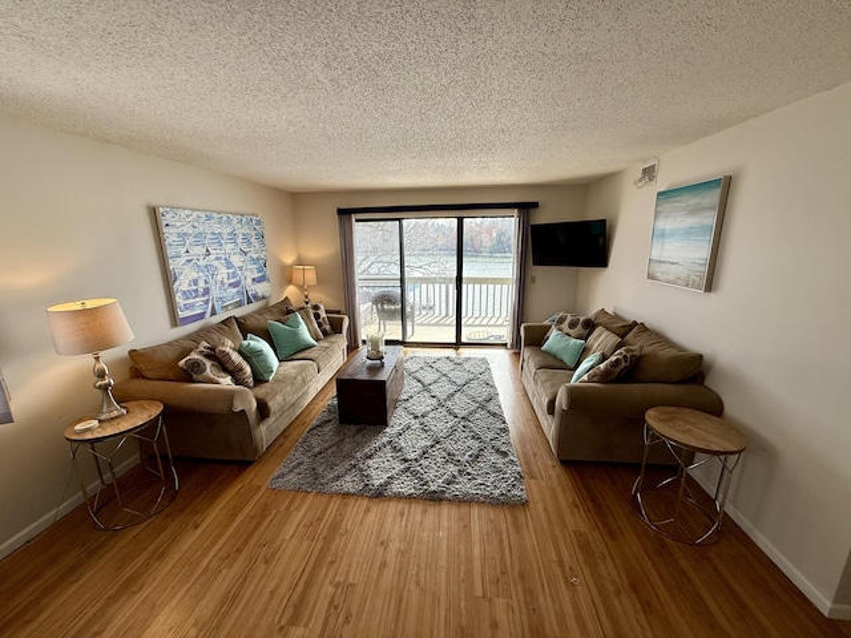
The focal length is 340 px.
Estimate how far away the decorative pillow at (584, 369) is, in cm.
274.2
